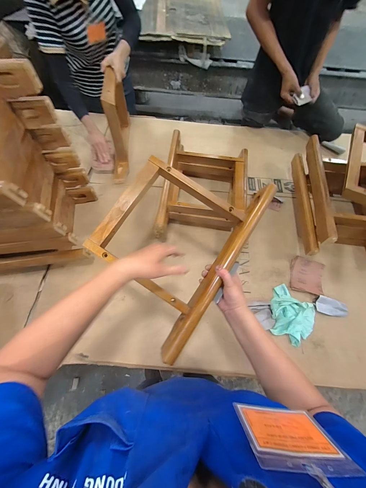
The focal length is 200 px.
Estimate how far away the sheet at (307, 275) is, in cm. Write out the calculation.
Endpoints: (307, 257), (307, 293)
Actual size ≈ 14.0 cm
Size in pixels = 293 − 257 = 36 px
Depth = focal length × actual size / size in pixels = 200 × 14.0 / 36 = 77.8 cm
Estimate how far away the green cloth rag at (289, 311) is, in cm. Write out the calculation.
Endpoints: (283, 284), (296, 347)
Actual size ≈ 23.1 cm
Size in pixels = √((296 − 283)² + (347 − 284)²) = 64 px
Depth = focal length × actual size / size in pixels = 200 × 23.1 / 64 = 72.2 cm
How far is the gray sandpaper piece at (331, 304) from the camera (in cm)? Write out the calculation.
Endpoints: (315, 301), (348, 313)
Actual size ≈ 12.9 cm
Size in pixels = √((348 − 315)² + (313 − 301)²) = 35 px
Depth = focal length × actual size / size in pixels = 200 × 12.9 / 35 = 73.7 cm
